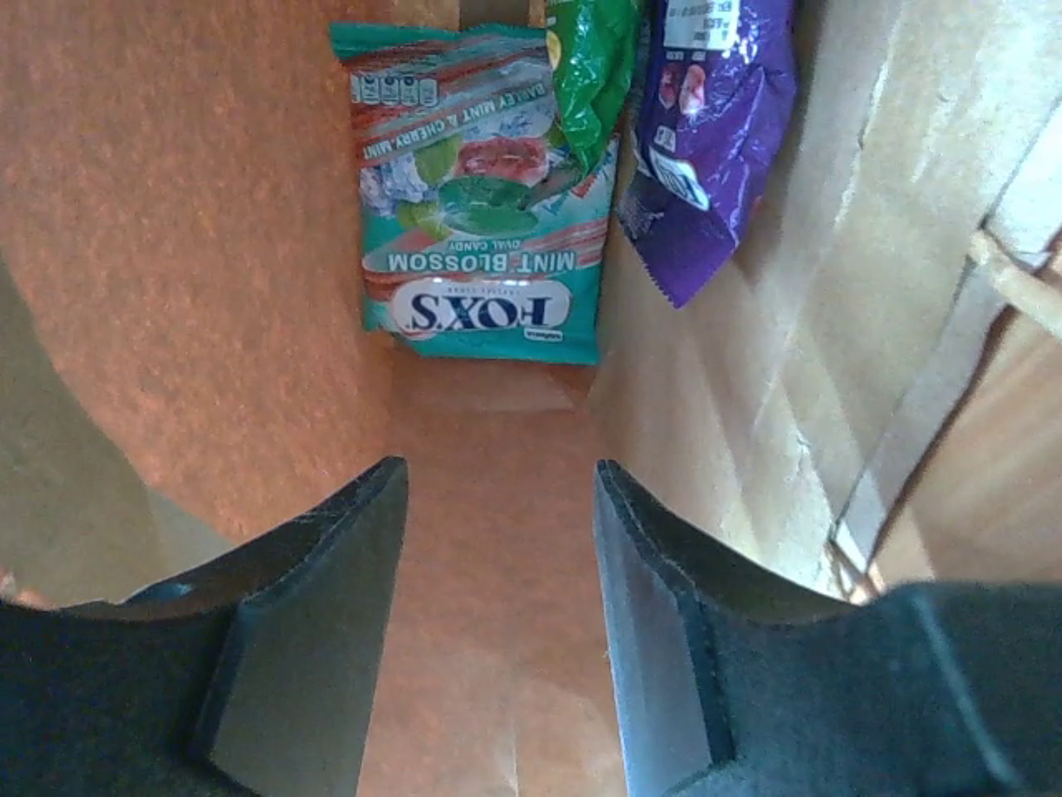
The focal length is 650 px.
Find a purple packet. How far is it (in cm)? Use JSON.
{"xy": [714, 92], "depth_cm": 15.3}
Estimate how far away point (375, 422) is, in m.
0.337
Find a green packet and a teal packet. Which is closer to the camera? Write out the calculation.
Green packet: at (591, 34), depth: about 17.4 cm
Teal packet: at (485, 223), depth: about 32.5 cm
Depths: 17.4 < 32.5
Closer: green packet
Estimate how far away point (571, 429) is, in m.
0.362
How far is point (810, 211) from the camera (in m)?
0.149
